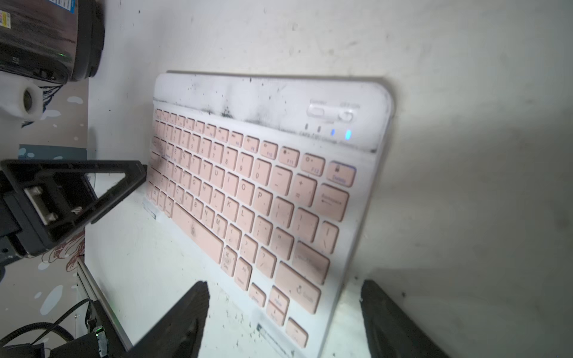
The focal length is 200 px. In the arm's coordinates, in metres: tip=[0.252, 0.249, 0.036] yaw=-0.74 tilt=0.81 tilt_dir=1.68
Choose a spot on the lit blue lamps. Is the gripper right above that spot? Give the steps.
Lit blue lamps: at (348, 134)
Spot straight below the gripper: (313, 273)
Error right in the picture ≈ 0.022 m
Error up in the picture ≈ 0.071 m
Picture right, in the arm's axes = (cos(yaw), sin(yaw)) = (cos(-0.74), sin(-0.74)) = (0.738, -0.674)
Picture up, in the arm's axes = (-sin(yaw), cos(yaw)) = (0.674, 0.738)
Move = error right · picture right + error up · picture up = 0.022 · (0.738, -0.674) + 0.071 · (0.674, 0.738) = (0.064, 0.038) m
New position = tip + move = (0.252, 0.249) + (0.064, 0.038) = (0.316, 0.287) m
Distance to move = √(0.064² + 0.038²) = 0.074 m
Lined up (within 0.02 m)? 0.074 ≥ 0.02, so no
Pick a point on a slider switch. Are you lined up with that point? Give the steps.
Slider switch: at (346, 116)
Spot straight below the gripper: (313, 273)
Error right in the picture ≈ 0.021 m
Error up in the picture ≈ 0.080 m
Picture right, in the arm's axes = (cos(yaw), sin(yaw)) = (cos(-0.74), sin(-0.74)) = (0.738, -0.674)
Picture up, in the arm's axes = (-sin(yaw), cos(yaw)) = (0.674, 0.738)
Move = error right · picture right + error up · picture up = 0.021 · (0.738, -0.674) + 0.080 · (0.674, 0.738) = (0.069, 0.045) m
New position = tip + move = (0.252, 0.249) + (0.069, 0.045) = (0.321, 0.294) m
Distance to move = √(0.069² + 0.045²) = 0.082 m
Lined up (within 0.02 m)? 0.082 ≥ 0.02, so no
